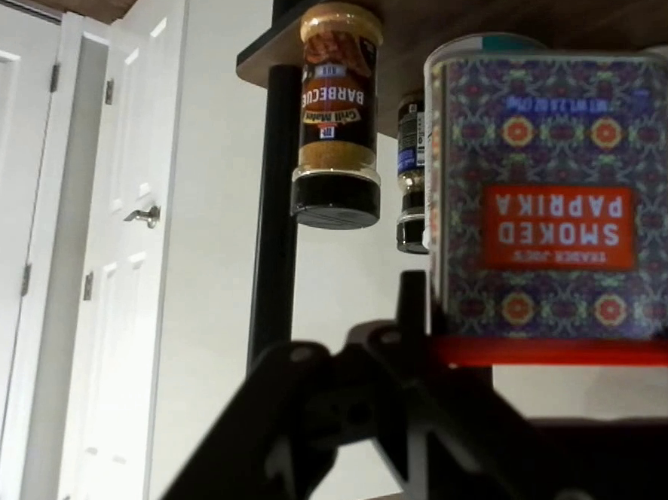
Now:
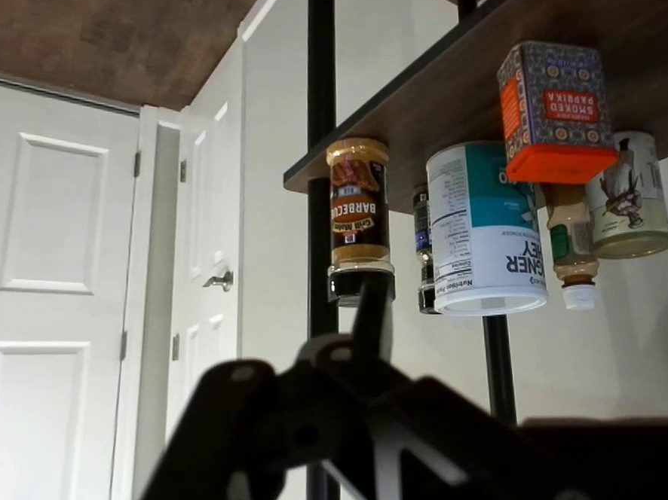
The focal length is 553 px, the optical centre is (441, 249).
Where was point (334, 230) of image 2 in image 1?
[305, 121]
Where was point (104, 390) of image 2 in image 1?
out of view
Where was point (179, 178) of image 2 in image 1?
[103, 99]
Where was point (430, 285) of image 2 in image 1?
[416, 215]
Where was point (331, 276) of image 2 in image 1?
[296, 182]
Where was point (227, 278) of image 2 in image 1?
[153, 213]
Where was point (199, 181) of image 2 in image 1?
[127, 105]
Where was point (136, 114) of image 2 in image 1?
[57, 20]
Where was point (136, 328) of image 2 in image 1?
[42, 262]
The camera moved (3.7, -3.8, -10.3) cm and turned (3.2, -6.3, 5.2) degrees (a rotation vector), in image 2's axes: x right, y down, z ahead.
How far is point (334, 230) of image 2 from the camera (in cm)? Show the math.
Same point in image 1: (305, 121)
Lens distortion: small
Without the rotation = (305, 121) rotated by (-3.2, 6.3, -5.2) degrees = (360, 165)
Disparity in y = 165 - 230 = -65 px
Pixels from centre = 165 - 249 = -84 px
Depth = (focal length * move down - pixels from centre * move ahead) / disparity = (553 * (-3.8) - (-84) * (-10.3)) / (-65) = (-2101.4 - 865.2) / (-65) = -2966.6 / (-65) = 45.6 cm
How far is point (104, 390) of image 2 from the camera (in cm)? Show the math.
Same point in image 1: out of view, so can't triangulate
Estimated depth ≈ 211.9 cm
